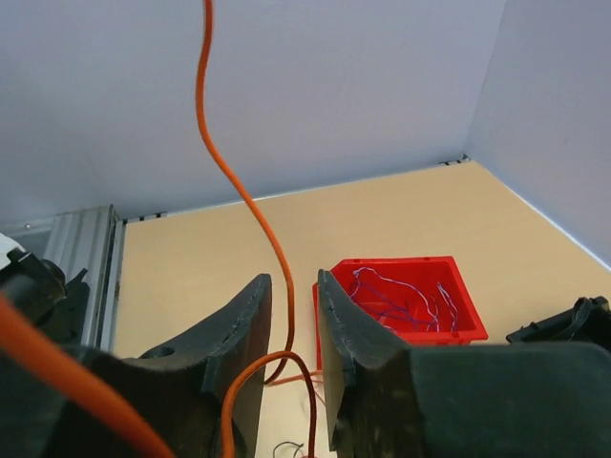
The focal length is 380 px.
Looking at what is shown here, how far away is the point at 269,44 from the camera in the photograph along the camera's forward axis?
1.899ft

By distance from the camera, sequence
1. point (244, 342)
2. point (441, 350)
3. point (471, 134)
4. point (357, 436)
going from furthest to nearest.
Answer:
point (471, 134) → point (244, 342) → point (357, 436) → point (441, 350)

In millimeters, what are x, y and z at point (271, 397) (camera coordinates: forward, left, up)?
(422, 40, -186)

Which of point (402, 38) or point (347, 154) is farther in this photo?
point (347, 154)

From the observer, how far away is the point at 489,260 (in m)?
0.576

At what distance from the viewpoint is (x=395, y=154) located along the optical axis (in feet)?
2.577

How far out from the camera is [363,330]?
3.41 inches

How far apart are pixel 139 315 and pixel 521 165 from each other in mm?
689

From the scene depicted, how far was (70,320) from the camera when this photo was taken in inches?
19.18

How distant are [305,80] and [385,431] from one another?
650mm

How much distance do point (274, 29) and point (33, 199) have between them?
494 mm

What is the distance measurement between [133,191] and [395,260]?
486mm

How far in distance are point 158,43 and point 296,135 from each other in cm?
26.8

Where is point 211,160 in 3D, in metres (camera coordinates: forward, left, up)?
(0.680, 0.173, 0.128)

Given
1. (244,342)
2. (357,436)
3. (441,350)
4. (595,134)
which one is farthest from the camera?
(595,134)

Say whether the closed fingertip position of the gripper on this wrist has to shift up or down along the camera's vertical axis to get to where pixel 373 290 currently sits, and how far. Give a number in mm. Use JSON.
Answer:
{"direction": "down", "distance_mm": 57}

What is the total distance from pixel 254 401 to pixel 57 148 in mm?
646

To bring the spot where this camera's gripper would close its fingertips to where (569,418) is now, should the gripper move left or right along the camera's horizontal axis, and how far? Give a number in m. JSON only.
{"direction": "right", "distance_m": 0.026}

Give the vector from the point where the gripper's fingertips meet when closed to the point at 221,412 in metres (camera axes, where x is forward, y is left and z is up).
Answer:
(-0.080, 0.011, -0.014)

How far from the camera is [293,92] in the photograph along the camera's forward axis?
2.097ft

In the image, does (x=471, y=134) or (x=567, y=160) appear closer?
(x=567, y=160)

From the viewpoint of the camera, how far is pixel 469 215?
0.658 meters

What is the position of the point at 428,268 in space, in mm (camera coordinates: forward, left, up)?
(470, -150, -46)

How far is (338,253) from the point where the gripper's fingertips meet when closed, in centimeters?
44.7

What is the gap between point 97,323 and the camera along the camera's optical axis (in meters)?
0.497

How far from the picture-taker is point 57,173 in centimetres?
62.0
